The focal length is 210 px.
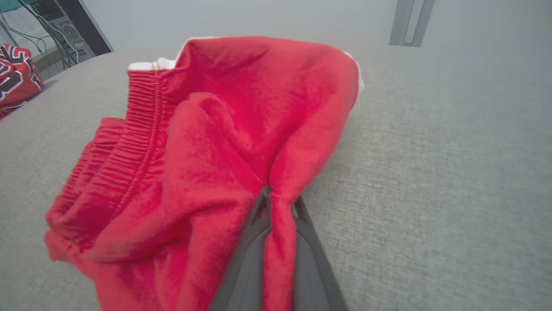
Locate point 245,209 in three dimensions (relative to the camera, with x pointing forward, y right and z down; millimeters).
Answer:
(93, -13, 16)

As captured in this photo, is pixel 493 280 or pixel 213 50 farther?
pixel 213 50

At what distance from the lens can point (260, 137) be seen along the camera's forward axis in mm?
114

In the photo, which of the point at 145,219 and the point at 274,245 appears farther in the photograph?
the point at 145,219

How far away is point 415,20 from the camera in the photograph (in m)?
0.441

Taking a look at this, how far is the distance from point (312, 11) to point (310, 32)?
0.150 feet

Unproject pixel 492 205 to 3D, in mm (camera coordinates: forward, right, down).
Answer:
(97, 104, 15)

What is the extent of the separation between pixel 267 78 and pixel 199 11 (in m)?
0.655

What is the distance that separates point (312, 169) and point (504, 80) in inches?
7.98

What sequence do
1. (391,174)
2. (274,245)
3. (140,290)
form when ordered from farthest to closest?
(391,174), (140,290), (274,245)

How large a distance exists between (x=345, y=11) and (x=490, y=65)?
38.9 cm

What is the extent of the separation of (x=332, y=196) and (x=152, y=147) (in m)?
0.109

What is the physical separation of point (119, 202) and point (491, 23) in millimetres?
659

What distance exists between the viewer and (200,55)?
0.398 feet

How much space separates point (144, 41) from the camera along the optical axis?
2.379ft

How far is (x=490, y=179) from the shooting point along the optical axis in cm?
10.6

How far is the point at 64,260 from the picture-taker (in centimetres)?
11.2

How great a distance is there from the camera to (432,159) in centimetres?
11.9

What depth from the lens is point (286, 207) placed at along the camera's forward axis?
8.4 cm

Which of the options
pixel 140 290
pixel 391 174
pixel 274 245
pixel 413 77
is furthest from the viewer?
pixel 413 77

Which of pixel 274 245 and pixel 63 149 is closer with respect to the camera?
pixel 274 245

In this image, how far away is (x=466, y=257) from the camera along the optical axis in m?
0.085

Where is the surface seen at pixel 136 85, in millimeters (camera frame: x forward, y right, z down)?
(130, -85, -54)
